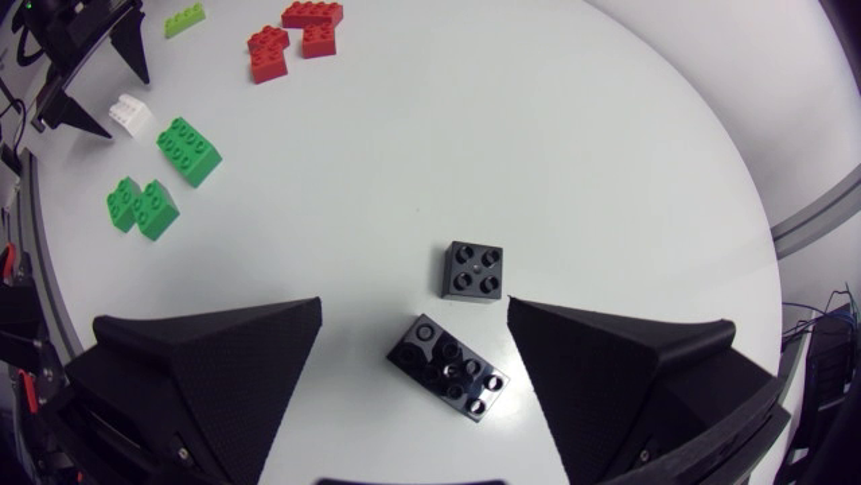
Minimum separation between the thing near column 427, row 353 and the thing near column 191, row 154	178 mm
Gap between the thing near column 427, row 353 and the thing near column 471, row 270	16 mm
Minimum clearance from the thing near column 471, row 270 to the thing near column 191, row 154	177 mm
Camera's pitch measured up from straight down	21°
